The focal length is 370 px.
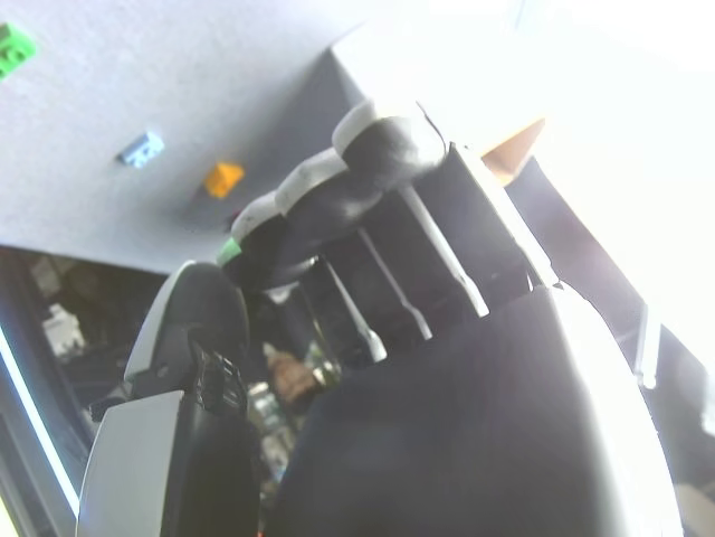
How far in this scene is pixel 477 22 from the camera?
0.33m

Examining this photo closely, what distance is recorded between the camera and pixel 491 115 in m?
0.32

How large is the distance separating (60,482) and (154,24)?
1.828ft

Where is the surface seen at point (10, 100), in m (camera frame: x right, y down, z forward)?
(-0.248, -0.124, 0.236)

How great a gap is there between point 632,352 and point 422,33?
59.5 centimetres

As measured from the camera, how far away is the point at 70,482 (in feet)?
1.57

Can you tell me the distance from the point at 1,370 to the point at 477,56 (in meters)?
0.70

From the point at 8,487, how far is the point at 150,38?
1.718ft

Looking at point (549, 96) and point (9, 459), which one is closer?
point (549, 96)

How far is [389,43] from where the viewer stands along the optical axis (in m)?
0.34

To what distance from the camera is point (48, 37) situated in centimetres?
21.9

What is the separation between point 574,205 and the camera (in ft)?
2.11

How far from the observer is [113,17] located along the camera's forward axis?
23.0cm

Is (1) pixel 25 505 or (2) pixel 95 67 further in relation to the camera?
(1) pixel 25 505

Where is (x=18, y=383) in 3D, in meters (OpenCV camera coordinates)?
(-0.502, 0.135, 0.494)

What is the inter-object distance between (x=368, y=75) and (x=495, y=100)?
0.12 meters

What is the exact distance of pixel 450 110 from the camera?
32.1 cm

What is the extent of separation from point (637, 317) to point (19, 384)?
3.152ft

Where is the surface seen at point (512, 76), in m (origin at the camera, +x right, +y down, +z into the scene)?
(0.114, -0.183, 0.322)

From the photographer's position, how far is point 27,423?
474mm
